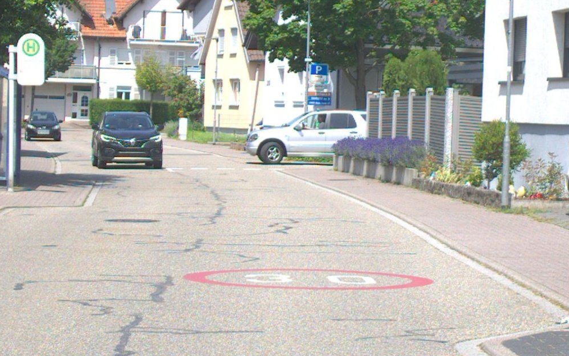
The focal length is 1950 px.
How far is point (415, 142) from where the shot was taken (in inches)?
1673

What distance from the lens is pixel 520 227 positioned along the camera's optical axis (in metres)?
27.0

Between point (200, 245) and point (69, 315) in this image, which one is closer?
point (69, 315)

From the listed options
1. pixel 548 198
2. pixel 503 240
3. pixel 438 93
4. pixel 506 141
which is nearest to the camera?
pixel 503 240

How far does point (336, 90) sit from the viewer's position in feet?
218

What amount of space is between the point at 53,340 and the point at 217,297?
3.55 meters

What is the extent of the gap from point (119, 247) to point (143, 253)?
3.38ft

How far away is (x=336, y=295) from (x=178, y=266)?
3259mm

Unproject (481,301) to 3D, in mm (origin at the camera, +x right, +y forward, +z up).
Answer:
(1691, 16839, -1055)

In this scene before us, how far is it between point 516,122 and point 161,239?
13122mm

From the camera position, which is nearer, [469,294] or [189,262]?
[469,294]

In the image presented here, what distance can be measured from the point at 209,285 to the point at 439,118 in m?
26.8

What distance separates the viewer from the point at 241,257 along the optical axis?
2129 cm

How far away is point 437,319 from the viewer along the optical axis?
15.2m

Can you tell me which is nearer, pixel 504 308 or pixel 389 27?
pixel 504 308

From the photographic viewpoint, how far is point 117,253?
21568 millimetres

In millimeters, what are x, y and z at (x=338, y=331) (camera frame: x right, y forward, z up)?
(395, 14275, -1116)

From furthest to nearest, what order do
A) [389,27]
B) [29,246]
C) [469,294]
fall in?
[389,27] > [29,246] > [469,294]

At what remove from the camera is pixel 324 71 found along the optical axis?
66261 mm

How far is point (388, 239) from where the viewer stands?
968 inches

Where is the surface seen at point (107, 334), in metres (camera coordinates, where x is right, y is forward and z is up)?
(-1.25, 13.77, -1.10)

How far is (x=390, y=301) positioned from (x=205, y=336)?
3196mm

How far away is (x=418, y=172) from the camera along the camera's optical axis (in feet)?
139
